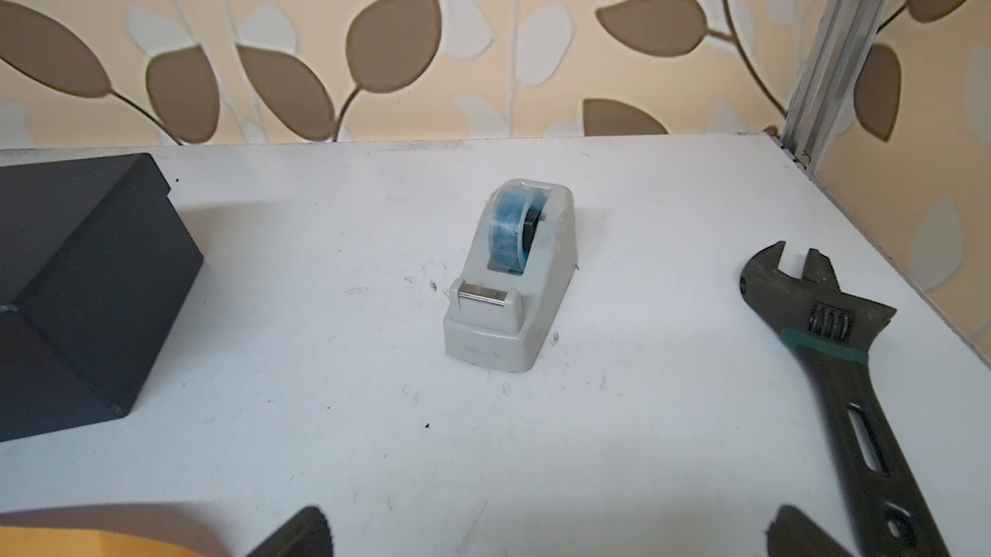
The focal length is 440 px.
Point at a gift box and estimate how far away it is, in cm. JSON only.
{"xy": [30, 291], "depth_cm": 18.3}
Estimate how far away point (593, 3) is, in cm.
42.9
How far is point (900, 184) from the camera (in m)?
0.331
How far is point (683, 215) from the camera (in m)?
0.371
